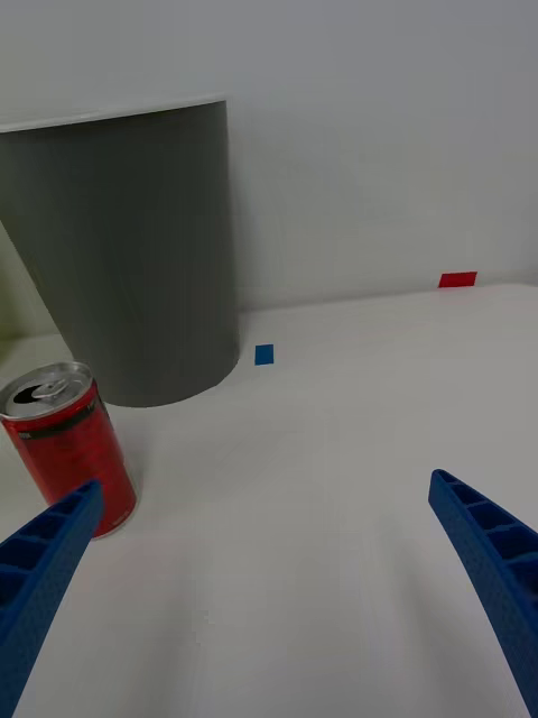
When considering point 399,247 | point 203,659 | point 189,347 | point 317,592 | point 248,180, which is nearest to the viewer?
point 203,659

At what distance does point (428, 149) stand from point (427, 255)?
117 millimetres

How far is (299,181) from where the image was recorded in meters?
0.464

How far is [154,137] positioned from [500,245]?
0.424 m

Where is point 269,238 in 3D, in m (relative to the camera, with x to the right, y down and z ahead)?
(0.002, -0.137, 0.496)

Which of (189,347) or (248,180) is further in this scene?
(248,180)

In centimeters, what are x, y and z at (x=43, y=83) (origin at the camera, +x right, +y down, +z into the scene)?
(-20.5, -25.2, 39.8)

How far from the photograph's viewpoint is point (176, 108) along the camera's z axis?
0.279 m

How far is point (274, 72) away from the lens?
40.9 centimetres

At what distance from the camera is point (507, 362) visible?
396 mm

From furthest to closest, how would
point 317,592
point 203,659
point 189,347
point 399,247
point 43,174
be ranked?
point 399,247
point 189,347
point 43,174
point 317,592
point 203,659

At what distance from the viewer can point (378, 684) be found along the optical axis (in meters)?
0.198

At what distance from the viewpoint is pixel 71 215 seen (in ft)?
0.965

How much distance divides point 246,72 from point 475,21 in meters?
0.215

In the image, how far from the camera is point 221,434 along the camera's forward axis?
1.159 ft

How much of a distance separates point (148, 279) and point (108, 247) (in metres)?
0.037

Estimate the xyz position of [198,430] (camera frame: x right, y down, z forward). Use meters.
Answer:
(-0.056, 0.057, 0.360)

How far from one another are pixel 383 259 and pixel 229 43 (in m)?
0.272

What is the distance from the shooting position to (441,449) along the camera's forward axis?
0.315 m

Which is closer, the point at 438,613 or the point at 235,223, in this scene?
the point at 438,613

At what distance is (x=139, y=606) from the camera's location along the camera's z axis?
24.0 cm

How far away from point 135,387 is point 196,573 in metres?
0.181

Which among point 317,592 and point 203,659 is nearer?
point 203,659
